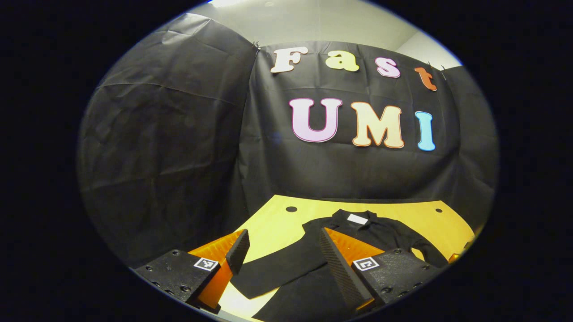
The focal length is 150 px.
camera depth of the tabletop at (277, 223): 45.5 centimetres
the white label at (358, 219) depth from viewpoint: 45.8 centimetres
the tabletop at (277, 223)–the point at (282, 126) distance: 61.0 centimetres
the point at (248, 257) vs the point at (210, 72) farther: the point at (210, 72)
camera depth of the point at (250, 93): 85.9 centimetres
